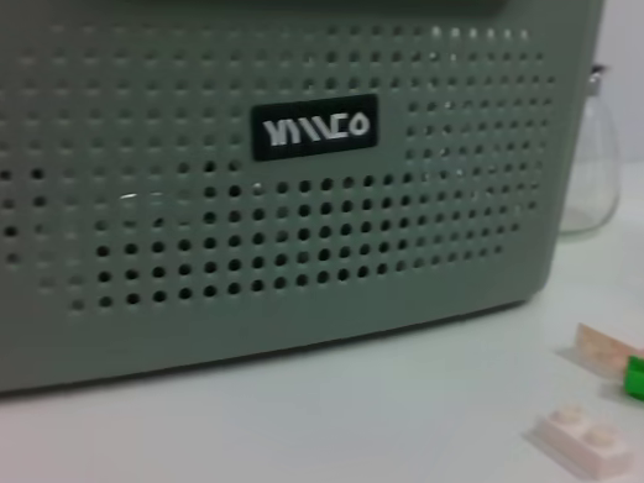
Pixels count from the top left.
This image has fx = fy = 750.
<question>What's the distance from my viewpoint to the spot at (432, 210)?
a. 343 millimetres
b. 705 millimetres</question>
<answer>a. 343 millimetres</answer>
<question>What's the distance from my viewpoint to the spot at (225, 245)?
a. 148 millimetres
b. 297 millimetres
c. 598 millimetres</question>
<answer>b. 297 millimetres</answer>
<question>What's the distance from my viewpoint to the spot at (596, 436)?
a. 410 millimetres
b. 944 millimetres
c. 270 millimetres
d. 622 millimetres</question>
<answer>c. 270 millimetres</answer>
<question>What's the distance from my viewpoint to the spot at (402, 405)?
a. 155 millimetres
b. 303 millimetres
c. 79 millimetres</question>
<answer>b. 303 millimetres</answer>
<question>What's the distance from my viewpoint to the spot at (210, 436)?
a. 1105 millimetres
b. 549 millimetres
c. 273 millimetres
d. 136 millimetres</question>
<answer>c. 273 millimetres</answer>
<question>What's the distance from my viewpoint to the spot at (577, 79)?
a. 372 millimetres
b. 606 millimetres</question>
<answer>a. 372 millimetres</answer>
